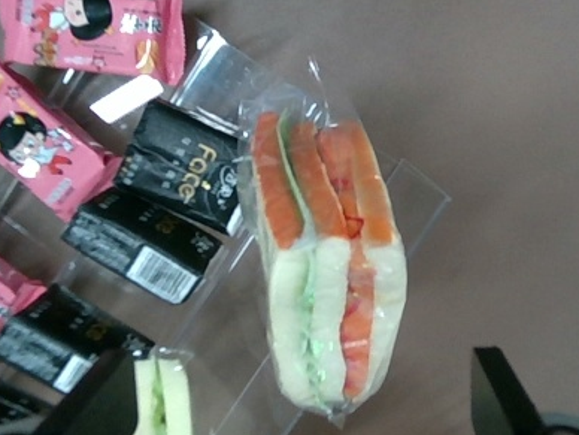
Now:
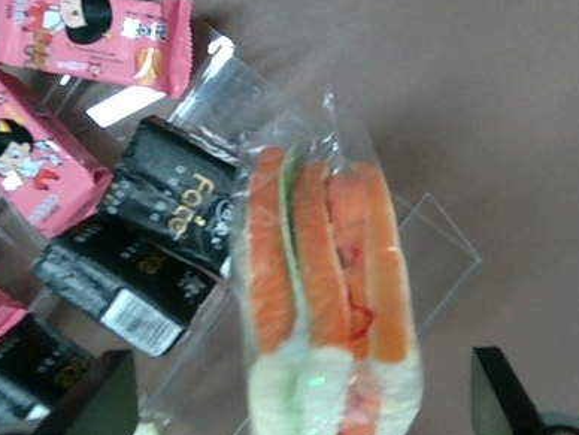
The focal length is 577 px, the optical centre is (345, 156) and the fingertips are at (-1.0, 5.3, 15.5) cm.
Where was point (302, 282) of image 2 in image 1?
[306, 201]
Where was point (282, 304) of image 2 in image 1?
[292, 217]
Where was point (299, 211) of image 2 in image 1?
[296, 155]
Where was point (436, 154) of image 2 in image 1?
[408, 123]
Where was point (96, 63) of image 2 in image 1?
[99, 57]
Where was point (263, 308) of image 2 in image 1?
[277, 221]
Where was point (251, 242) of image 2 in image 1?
[260, 179]
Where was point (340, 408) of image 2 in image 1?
[342, 300]
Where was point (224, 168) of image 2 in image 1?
[224, 138]
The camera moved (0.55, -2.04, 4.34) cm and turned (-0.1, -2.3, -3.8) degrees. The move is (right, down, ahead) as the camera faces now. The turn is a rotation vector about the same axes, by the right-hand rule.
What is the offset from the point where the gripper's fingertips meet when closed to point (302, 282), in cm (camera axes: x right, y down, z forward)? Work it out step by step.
Match in image 1: (306, 201)
Lens distortion: small
Without the rotation = (306, 201) rotated by (0.1, 2.3, 3.8) degrees = (326, 198)
Shift in y = 198 - 282 = -84 px
Pixels from centre = 198 - 156 = 42 px
Depth = (focal length · move down - pixels from centre · move ahead) / shift = (577 · (-2.04) - 42 · 4.34) / (-84) = (-1177.08 - 182.28) / (-84) = -1359.36 / (-84) = 16.2 cm
Right of the camera = (x - centre x) · depth / focal length = (302 - 345) · 16.2 / 577 = -1.2 cm
Down from the camera = (y - centre y) · depth / focal length = (282 - 156) · 16.2 / 577 = 3.5 cm
Offset = (right, down, depth) - fingertips = (-1.2, 3.5, 16.2) - (-1.0, 5.3, 15.5) = (-0.2, -1.8, 0.7) cm
Between the fingers? maybe
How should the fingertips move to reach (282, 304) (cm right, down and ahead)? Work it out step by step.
Match in image 1: (292, 217)
Lens distortion: small
Without the rotation = (292, 217) rotated by (0.1, 2.3, 3.8) degrees = (311, 213)
Shift in y = 213 - 304 = -91 px
Pixels from centre = 213 - 156 = 57 px
Depth = (focal length · move down - pixels from centre · move ahead) / shift = (577 · (-2.04) - 57 · 4.34) / (-91) = (-1177.08 - 247.38) / (-91) = -1424.46 / (-91) = 15.7 cm
Right of the camera = (x - centre x) · depth / focal length = (282 - 345) · 15.7 / 577 = -1.7 cm
Down from the camera = (y - centre y) · depth / focal length = (304 - 156) · 15.7 / 577 = 4.0 cm
Offset = (right, down, depth) - fingertips = (-1.7, 4.0, 15.7) - (-1.0, 5.3, 15.5) = (-0.7, -1.3, 0.2) cm
Between the fingers? maybe
